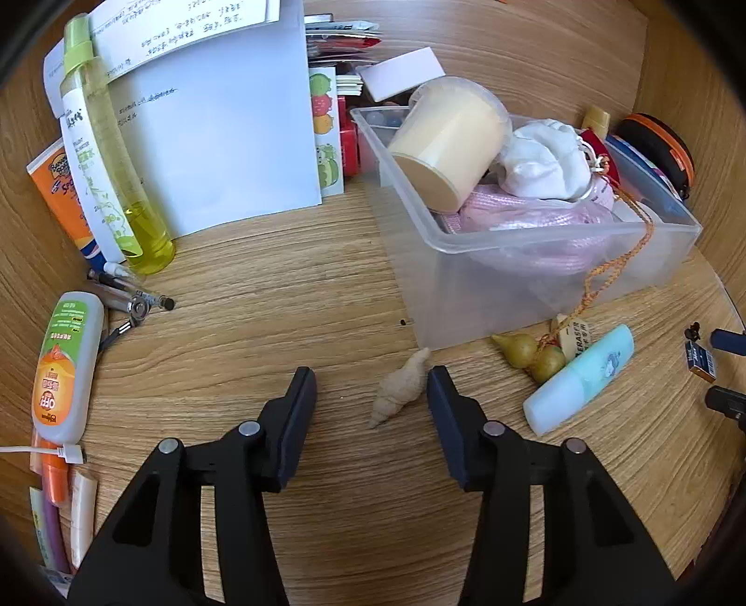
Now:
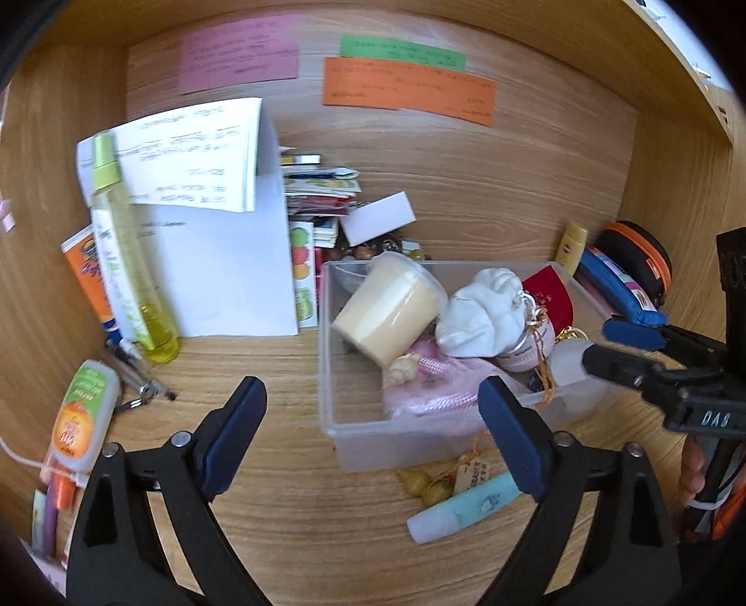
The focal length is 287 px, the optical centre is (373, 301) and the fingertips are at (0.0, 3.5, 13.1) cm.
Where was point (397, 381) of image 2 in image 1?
[483, 209]
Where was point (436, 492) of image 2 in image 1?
[551, 358]
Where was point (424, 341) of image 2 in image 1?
[487, 185]
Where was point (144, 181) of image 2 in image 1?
[125, 45]
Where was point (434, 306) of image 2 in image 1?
[501, 132]
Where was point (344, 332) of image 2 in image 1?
[408, 156]
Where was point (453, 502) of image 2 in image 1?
[576, 367]
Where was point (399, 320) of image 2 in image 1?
[468, 142]
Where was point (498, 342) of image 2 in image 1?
[570, 183]
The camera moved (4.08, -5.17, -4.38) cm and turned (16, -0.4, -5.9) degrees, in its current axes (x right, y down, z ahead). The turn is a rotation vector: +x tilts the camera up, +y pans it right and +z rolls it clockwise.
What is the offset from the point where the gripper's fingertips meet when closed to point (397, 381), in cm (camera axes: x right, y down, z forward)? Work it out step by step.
Same point in image 1: (483, 209)
Lens distortion: too large to triangulate
Estimated depth ~ 16.8 cm
Right of the camera = (x - centre x) * depth / focal length = (397 - 373) * 16.8 / 287 = 1.4 cm
Down from the camera = (y - centre y) * depth / focal length = (381 - 301) * 16.8 / 287 = 4.7 cm
From the fingertips = (right, down, depth) - fingertips = (1.4, 4.7, 16.8) - (0.0, 3.5, 13.1) = (1.4, 1.2, 3.7) cm
Between the fingers? no
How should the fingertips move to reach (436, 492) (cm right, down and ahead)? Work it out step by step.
Same point in image 1: (551, 358)
Lens distortion: too large to triangulate
Estimated depth ~ 14.4 cm
Right of the camera ~ 3.9 cm
Down from the camera ~ 11.7 cm
From the fingertips = (right, down, depth) - fingertips = (3.9, 11.7, 14.4) - (0.0, 3.5, 13.1) = (3.9, 8.2, 1.3) cm
Between the fingers? no
